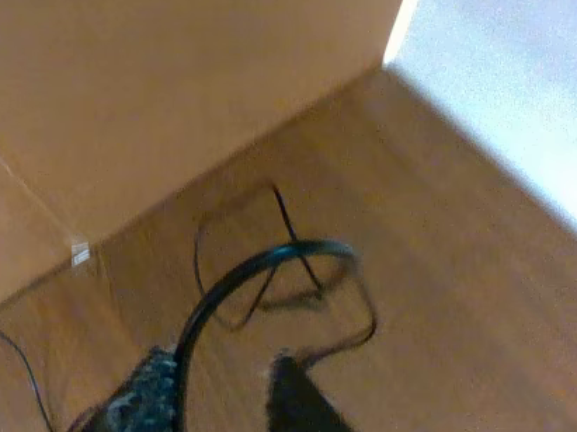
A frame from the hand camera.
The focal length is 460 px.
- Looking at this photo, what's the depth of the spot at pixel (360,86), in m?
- About 0.566 m.
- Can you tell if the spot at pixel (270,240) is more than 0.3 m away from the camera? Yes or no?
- Yes.
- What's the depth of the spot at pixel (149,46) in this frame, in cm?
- About 31.5 cm.
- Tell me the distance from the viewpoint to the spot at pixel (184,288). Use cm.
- About 44.5 cm.
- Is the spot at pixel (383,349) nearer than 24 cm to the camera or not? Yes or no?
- No.
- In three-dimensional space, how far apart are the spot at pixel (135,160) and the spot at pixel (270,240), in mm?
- About 158 mm.
